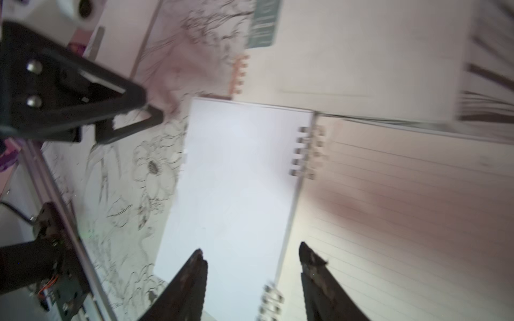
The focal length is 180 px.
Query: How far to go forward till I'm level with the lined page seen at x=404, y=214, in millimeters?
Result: Moving straight along its axis, the tool tip reaches the level of the lined page seen at x=404, y=214 after 42 millimeters.
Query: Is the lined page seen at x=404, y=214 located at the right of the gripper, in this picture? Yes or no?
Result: yes
